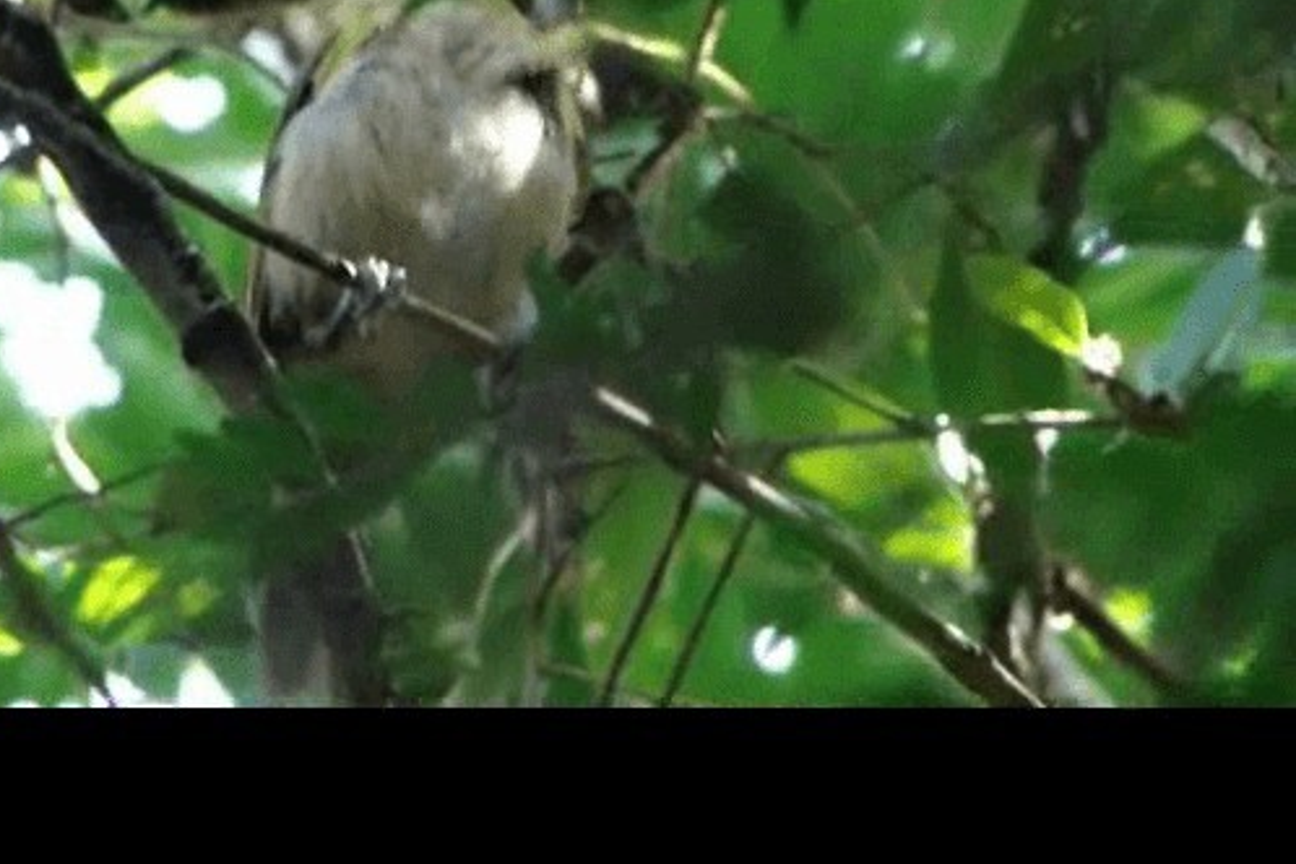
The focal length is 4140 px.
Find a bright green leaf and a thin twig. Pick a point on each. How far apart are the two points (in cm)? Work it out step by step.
Bright green leaf: pixel (1029, 300), depth ≈ 81.0 cm
Thin twig: pixel (831, 550), depth ≈ 81.4 cm
Difference across the image ≈ 6.2 cm
Depth difference = 81.4 − 81.0 = 0.4 cm
Straight-line distance = √(difference across the image² + depth difference²) = √(6.2² + 0.4²) = 6.2 cm
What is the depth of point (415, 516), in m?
0.763
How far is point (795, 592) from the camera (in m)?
0.837
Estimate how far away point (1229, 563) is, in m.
0.720
